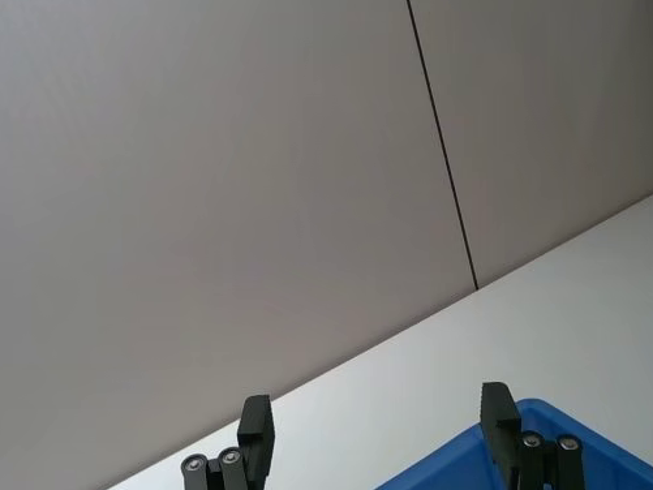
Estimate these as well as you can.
I'm trying to figure out if the spot at pixel x=494, y=141 or the spot at pixel x=144, y=26 is closer to the camera. Which?
The spot at pixel x=144, y=26

The spot at pixel x=369, y=357 is how far from the camera?
Approx. 57.1 centimeters

Is the spot at pixel x=11, y=426 in excess of 30 centimeters from the lens?
Yep

What distance is the spot at pixel x=219, y=370 from the camera at?
Approx. 52.4 centimeters

Any idea how far the spot at pixel x=451, y=206 is from the spot at pixel x=303, y=458?
Approx. 32.9 centimeters

What's the front-to-back distance from the spot at pixel x=303, y=458 to the spot at pixel x=451, y=206, relative to the camera?
Approx. 15.8 centimeters

